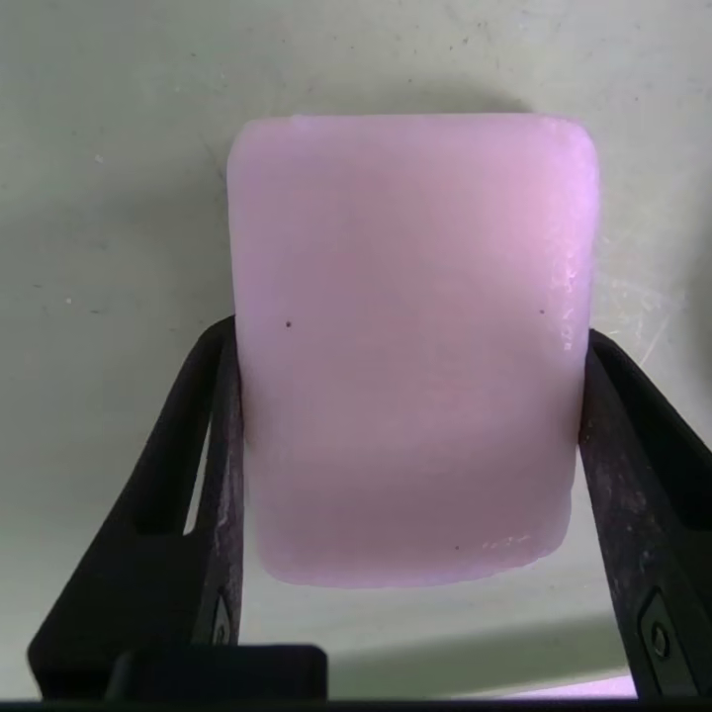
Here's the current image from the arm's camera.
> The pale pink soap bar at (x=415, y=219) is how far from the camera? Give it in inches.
Roughly 4.2in from the viewpoint.
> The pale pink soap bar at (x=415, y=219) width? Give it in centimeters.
Probably around 6.2cm.
